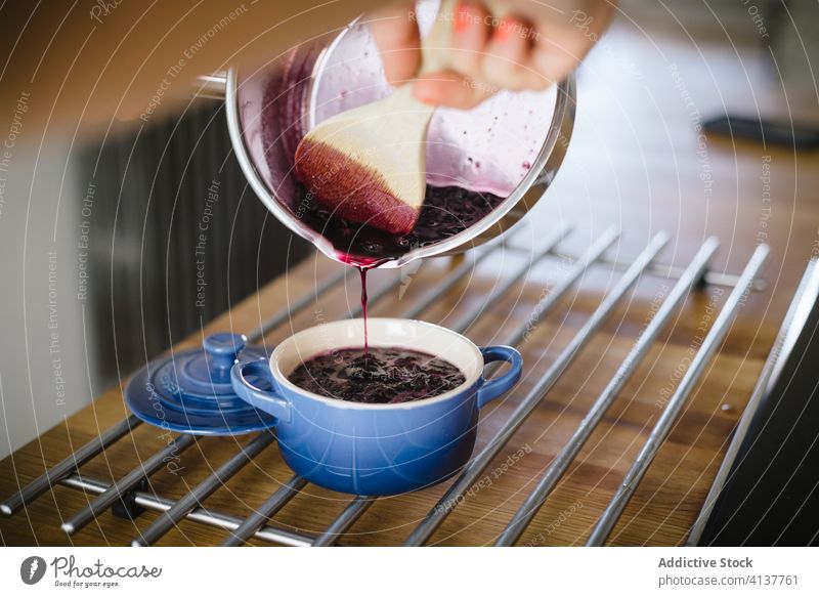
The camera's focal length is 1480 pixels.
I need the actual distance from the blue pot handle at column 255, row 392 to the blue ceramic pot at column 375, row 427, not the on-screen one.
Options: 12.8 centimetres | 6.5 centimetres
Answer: 6.5 centimetres
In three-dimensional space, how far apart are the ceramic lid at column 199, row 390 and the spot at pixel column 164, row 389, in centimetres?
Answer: 1.8 centimetres.
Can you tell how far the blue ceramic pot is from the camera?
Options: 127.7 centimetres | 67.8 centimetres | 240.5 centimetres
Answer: 67.8 centimetres
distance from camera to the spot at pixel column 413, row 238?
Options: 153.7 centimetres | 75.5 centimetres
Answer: 75.5 centimetres
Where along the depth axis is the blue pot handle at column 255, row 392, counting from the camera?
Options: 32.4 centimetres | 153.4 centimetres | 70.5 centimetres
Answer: 70.5 centimetres
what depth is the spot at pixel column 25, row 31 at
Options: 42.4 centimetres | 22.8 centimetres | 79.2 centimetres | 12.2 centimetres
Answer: 79.2 centimetres
